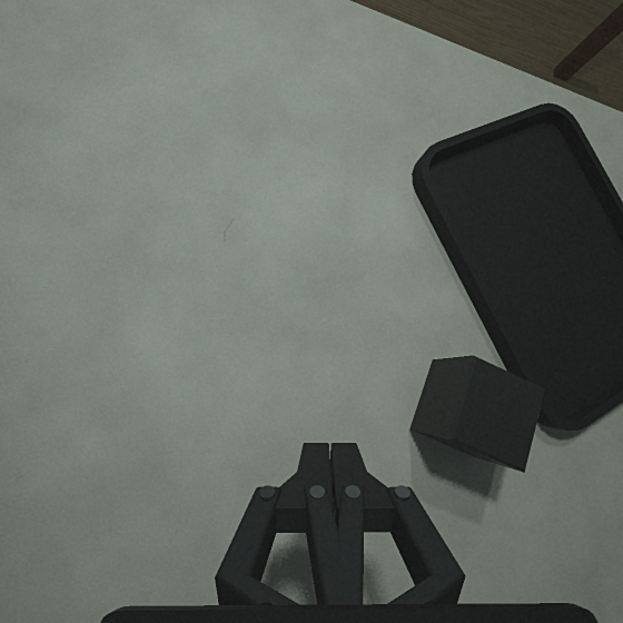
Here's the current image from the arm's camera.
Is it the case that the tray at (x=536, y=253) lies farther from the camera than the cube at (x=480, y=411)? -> yes
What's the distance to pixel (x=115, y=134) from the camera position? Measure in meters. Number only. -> 0.208
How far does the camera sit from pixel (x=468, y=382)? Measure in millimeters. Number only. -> 180
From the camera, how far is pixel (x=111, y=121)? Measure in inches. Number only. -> 8.2
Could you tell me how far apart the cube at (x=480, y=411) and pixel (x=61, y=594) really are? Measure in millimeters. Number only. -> 202
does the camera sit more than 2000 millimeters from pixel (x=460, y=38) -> no
